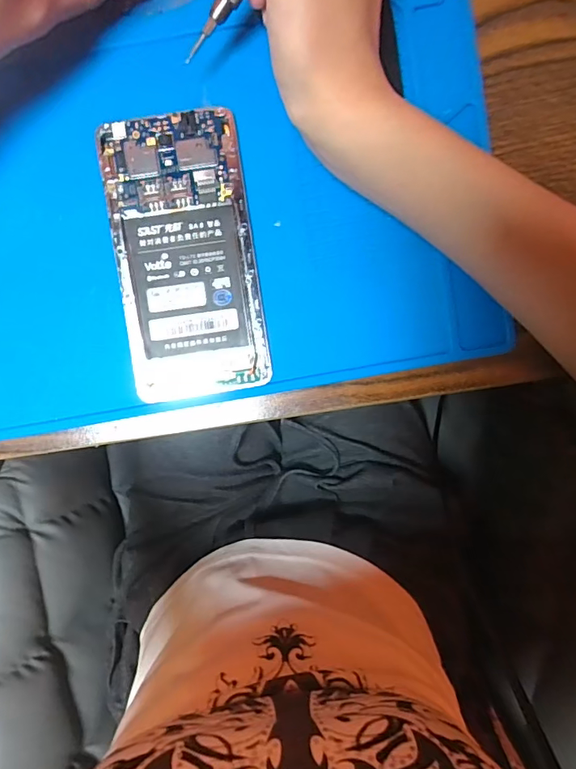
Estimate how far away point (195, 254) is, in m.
0.233
